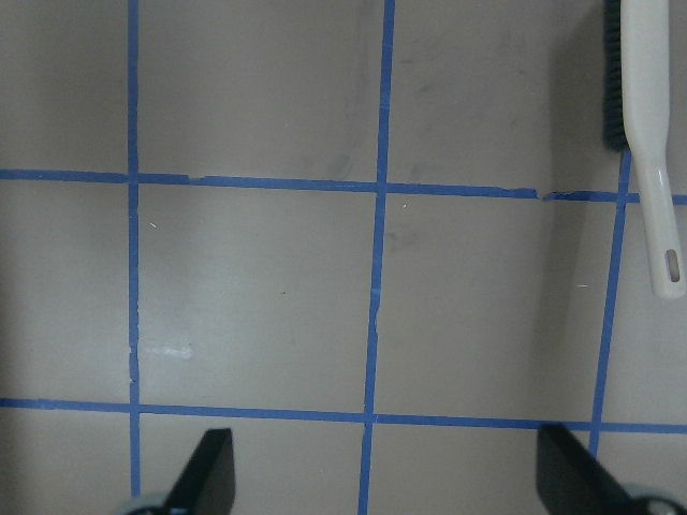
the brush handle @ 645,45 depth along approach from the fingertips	11.0in.
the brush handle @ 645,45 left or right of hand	Right.
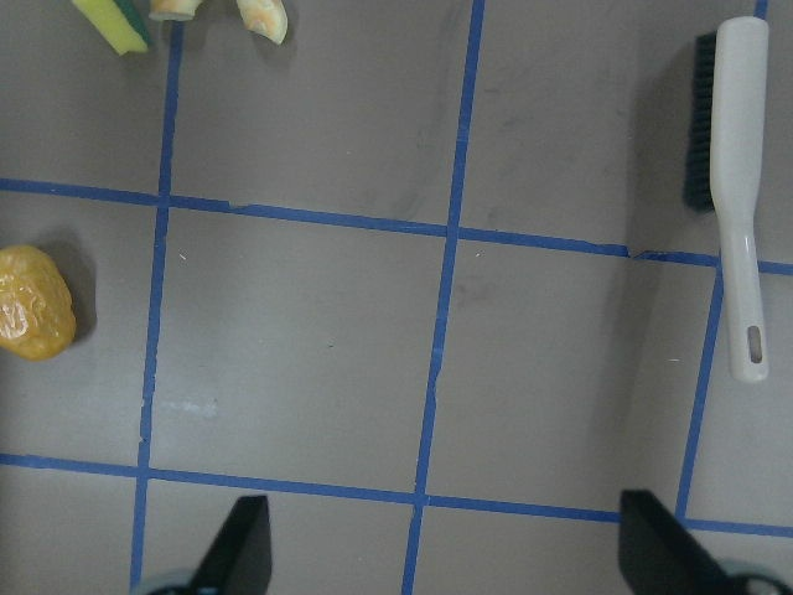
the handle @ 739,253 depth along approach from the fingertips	11.2in.
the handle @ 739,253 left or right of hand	Right.
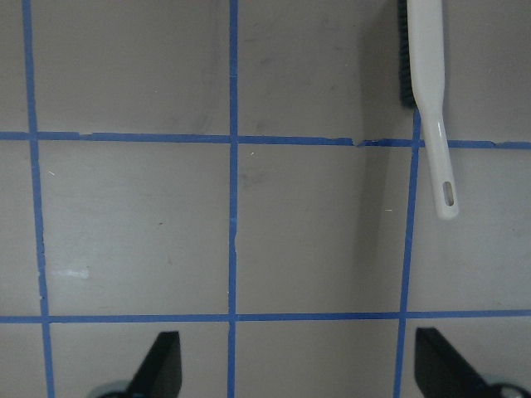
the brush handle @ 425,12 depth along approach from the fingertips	11.4in.
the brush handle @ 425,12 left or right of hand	Right.
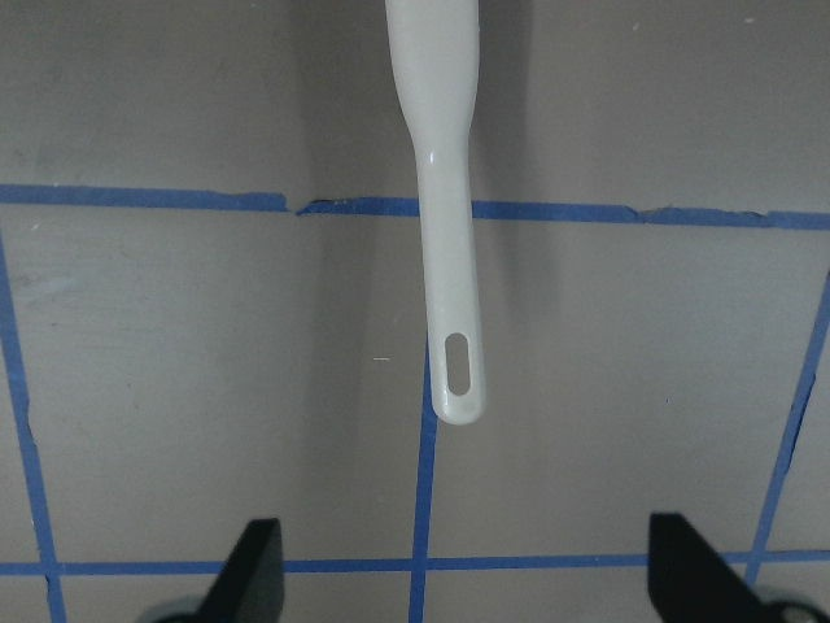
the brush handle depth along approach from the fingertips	3.9in.
